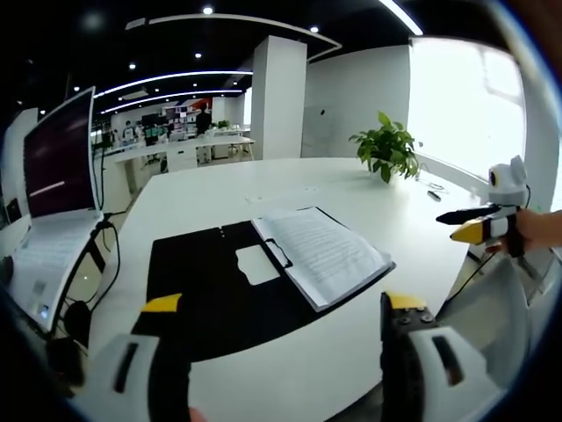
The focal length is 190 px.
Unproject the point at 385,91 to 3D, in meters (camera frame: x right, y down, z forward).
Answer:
(1.553, -1.797, 2.043)

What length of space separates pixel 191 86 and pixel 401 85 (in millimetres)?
6464

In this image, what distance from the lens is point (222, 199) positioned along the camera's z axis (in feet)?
2.031

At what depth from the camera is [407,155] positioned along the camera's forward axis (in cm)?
76.6

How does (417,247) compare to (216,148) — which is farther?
(216,148)

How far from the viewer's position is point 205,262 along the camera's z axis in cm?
34.4

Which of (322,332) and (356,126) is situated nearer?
(322,332)

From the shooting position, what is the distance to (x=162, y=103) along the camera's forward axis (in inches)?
194.93

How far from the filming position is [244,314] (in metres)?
0.249

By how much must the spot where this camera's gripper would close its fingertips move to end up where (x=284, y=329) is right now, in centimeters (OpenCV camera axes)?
(-0.1, 11.4, 11.5)

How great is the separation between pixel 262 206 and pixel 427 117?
8.312 feet

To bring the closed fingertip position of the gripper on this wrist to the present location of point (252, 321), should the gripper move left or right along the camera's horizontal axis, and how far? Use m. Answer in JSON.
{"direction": "left", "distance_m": 0.049}

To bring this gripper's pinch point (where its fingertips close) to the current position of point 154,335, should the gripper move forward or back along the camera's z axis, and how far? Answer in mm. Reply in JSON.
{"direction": "back", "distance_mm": 64}

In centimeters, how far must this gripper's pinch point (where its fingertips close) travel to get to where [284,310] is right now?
17.5

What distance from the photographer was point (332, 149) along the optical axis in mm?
3270

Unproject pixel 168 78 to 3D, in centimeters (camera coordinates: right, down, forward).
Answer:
(-346.9, -398.6, 367.6)

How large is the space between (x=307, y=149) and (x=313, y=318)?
3.943 metres

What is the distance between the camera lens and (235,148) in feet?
16.001

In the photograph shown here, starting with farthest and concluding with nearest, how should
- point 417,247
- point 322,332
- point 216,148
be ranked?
point 216,148 > point 417,247 > point 322,332

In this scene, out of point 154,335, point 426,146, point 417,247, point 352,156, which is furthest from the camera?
point 352,156

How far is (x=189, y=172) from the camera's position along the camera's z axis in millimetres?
920

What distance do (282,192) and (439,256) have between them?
0.579 meters

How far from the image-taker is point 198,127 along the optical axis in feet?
12.525

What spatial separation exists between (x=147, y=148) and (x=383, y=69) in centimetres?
409.2

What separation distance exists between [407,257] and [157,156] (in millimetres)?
6146

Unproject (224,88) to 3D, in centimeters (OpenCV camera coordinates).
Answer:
(-224.1, -466.9, 567.1)

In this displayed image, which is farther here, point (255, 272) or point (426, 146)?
point (426, 146)
